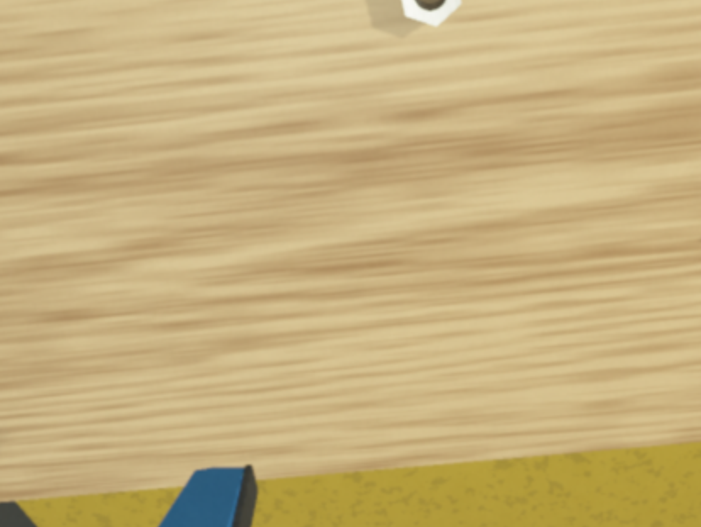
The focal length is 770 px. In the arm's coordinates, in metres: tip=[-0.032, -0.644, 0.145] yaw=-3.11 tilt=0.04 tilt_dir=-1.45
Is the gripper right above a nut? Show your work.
Nut: at (420, 7)
Going straight down, the gripper lands at: (497, 35)
Error right in the picture ≈ -0.028 m
Error up in the picture ≈ 0.012 m
Picture right, in the arm's axes = (cos(yaw), sin(yaw)) = (cos(-3.11), sin(-3.11)) = (-1.000, -0.032)
Picture up, in the arm's axes = (-sin(yaw), cos(yaw)) = (0.032, -1.000)
Move = error right · picture right + error up · picture up = -0.028 · (-1.000, -0.032) + 0.012 · (0.032, -1.000) = (0.028, -0.011) m
Target = tip + move = (-0.032, -0.644) + (0.028, -0.011) = (-0.004, -0.655) m
Distance to move = √(0.028² + (-0.011)²) = 0.030 m
Lined up (within 0.02 m)? 0.030 ≥ 0.02, so no
